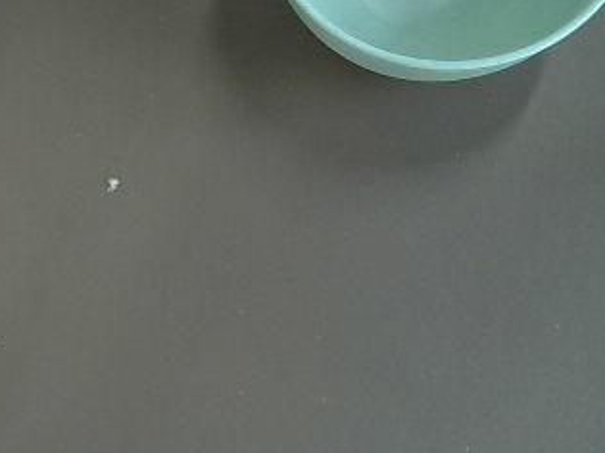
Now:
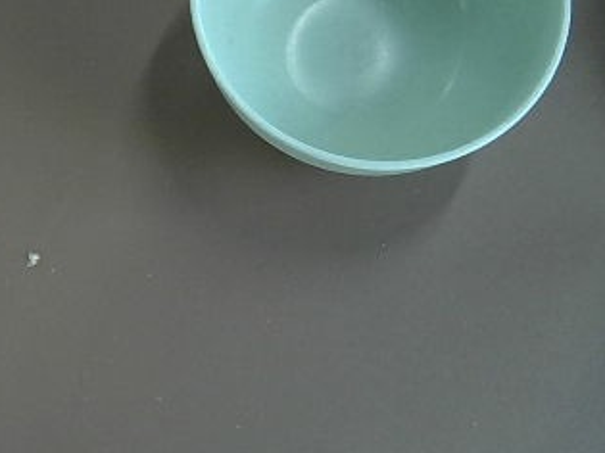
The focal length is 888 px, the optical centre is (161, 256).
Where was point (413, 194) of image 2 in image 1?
[486, 104]
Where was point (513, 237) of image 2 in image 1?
[589, 141]
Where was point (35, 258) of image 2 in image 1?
[115, 182]
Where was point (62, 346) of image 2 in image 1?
[144, 266]
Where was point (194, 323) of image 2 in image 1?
[272, 239]
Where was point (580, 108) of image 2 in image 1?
out of view
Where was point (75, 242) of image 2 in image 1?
[153, 166]
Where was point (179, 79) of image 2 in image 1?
[248, 4]
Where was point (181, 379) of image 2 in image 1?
[261, 293]
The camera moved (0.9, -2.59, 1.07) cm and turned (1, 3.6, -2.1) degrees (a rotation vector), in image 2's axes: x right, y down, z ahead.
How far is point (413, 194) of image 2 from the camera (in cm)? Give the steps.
Same point in image 1: (486, 104)
Lens distortion: small
Corrected for the turn = (486, 104) rotated by (-1, -3.6, 2.1) degrees = (428, 134)
Shift in y = 134 − 194 = -60 px
Pixels from centre = 134 − 256 = -122 px
Depth = (focal length × move down − pixels from centre × move ahead) ÷ shift = (888 × (-2.59) − (-122) × 1.07) ÷ (-60) = (-2299.92 − (-130.54)) ÷ (-60) = -2169.38 ÷ (-60) = 36.2 cm
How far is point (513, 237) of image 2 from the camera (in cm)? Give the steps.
Same point in image 1: (589, 141)
Lens distortion: small
Corrected for the turn = (589, 141) rotated by (-1, -3.6, 2.1) degrees = (525, 174)
Shift in y = 174 − 237 = -63 px
Pixels from centre = 174 − 256 = -82 px
Depth = (focal length × move down − pixels from centre × move ahead) ÷ shift = (888 × (-2.59) − (-82) × 1.07) ÷ (-63) = (-2299.92 − (-87.74)) ÷ (-63) = -2212.18 ÷ (-63) = 35.1 cm
